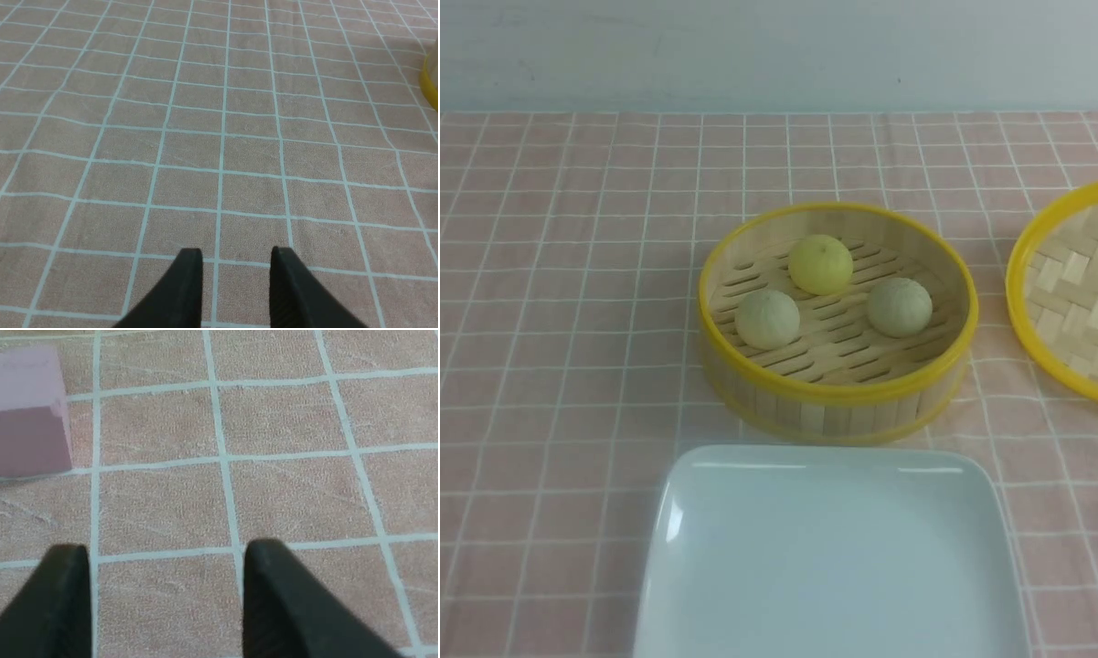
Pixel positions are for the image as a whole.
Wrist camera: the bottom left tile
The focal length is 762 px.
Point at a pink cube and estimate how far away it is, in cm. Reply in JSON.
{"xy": [17, 412], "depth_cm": 26.6}
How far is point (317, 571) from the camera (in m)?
0.247
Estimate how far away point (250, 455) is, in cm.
28.4
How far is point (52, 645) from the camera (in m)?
0.084
